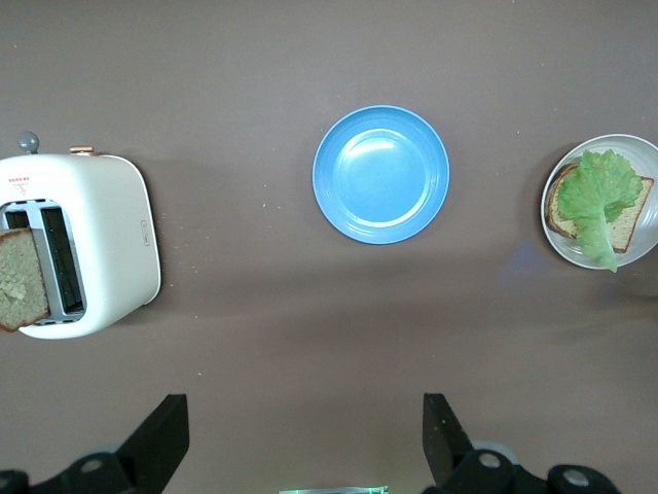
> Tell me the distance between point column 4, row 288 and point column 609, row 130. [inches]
That's roughly 31.7 inches.
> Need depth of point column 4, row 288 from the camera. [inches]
Point column 4, row 288 sits about 16.7 inches away.
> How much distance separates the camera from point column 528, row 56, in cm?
It's about 56.5 centimeters away.
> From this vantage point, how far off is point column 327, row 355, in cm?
The camera is 65.6 centimeters from point column 327, row 355.
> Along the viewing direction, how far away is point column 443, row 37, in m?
Point column 443, row 37 sits about 0.562 meters away.
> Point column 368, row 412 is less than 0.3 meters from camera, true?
No
